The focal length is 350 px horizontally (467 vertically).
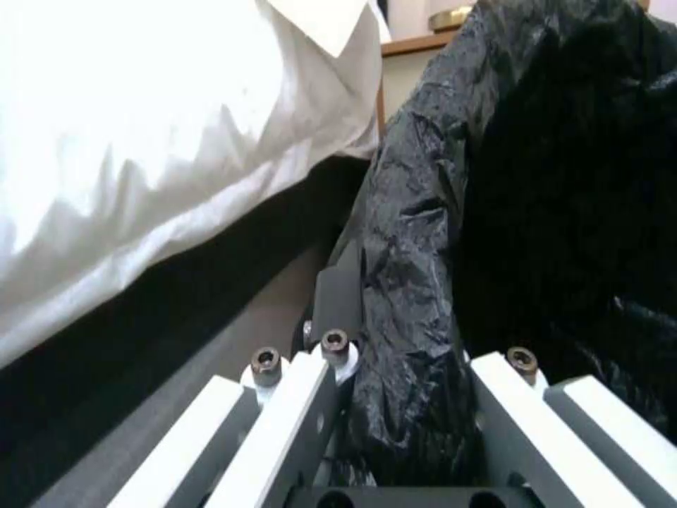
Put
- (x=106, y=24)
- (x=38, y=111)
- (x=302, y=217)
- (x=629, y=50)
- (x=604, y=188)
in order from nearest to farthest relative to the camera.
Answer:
(x=629, y=50) → (x=604, y=188) → (x=38, y=111) → (x=106, y=24) → (x=302, y=217)

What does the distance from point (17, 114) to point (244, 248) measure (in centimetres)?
26.5

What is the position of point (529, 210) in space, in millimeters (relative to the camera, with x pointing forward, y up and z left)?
(189, 19, -103)

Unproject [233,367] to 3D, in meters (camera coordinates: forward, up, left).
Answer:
(0.483, -0.115, 0.151)

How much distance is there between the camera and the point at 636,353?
0.19m

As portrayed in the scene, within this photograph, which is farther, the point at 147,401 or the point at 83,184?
the point at 147,401

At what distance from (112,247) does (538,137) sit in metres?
0.30

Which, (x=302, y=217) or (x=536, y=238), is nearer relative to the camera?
(x=536, y=238)

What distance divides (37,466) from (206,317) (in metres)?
0.18

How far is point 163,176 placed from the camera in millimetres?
304

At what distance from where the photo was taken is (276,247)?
539 mm

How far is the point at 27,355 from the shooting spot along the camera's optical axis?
0.26 meters

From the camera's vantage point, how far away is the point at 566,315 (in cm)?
20.9

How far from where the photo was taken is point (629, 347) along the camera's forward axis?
0.20 meters

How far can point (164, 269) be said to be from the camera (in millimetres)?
356

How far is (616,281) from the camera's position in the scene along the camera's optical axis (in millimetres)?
195

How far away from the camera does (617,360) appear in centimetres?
19.9

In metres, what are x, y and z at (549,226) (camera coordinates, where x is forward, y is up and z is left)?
(0.191, 0.013, -0.116)

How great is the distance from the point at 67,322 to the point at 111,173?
0.09 metres

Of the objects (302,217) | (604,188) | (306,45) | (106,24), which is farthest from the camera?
(302,217)

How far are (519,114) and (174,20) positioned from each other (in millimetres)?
315

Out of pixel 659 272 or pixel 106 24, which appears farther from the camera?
pixel 106 24

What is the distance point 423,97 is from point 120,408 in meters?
0.36
